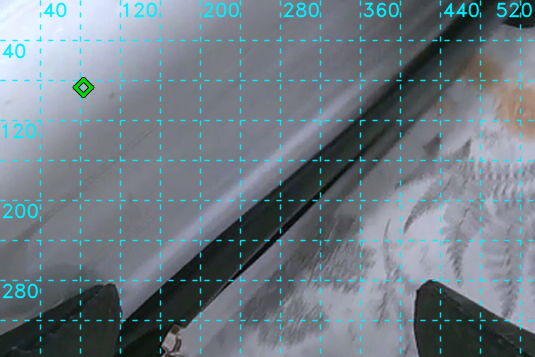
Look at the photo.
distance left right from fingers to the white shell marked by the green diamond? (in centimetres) Just about 3.6 centimeters to the left.
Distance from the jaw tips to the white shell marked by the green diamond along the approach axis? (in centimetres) The white shell marked by the green diamond: 1.3 centimeters.
